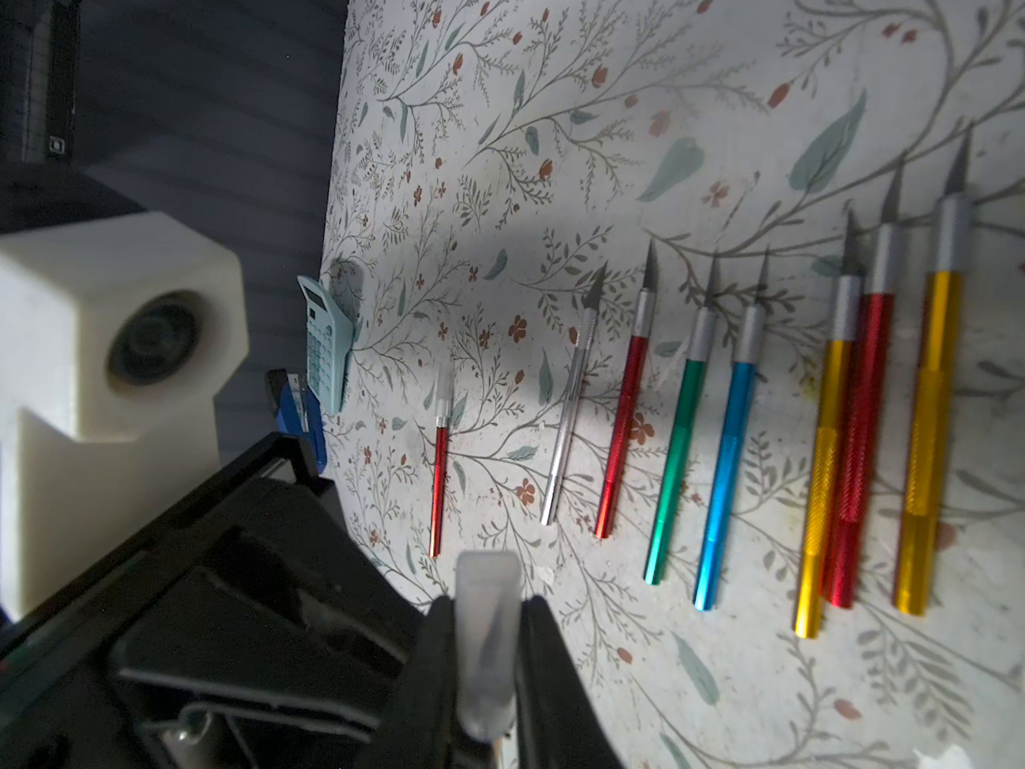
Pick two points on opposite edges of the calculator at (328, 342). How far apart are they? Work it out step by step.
Real size ≈ 13.8 cm
Endpoints: (324, 288), (335, 414)
Size in the image = sqrt((335 - 324)^2 + (414 - 288)^2) = 126 px
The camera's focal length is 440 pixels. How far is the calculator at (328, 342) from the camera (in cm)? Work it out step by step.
Depth = focal length * real size / size in the image = 440 * 13.8 / 126 = 48.2 cm
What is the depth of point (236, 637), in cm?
9.2
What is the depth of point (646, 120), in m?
0.216
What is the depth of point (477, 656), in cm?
7.9
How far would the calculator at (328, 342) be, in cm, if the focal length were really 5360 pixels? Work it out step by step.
Depth = focal length * real size / size in the image = 5360 * 13.8 / 126 = 587.0 cm
